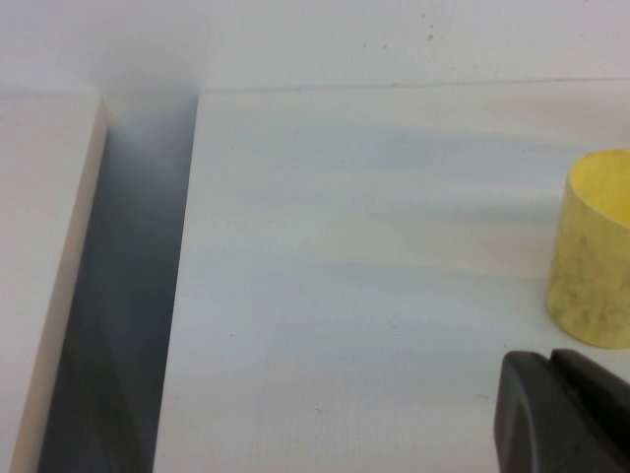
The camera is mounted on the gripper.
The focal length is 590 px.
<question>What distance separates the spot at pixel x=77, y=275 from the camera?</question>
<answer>43.5 cm.</answer>
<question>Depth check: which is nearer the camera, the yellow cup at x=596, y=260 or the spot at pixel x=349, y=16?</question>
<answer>The yellow cup at x=596, y=260.</answer>
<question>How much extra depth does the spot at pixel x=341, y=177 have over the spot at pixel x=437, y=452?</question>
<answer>18.8 cm.</answer>
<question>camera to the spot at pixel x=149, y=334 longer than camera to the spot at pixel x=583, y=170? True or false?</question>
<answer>True.</answer>
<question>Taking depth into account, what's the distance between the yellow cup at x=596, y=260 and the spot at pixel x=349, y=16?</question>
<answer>36.7 cm.</answer>
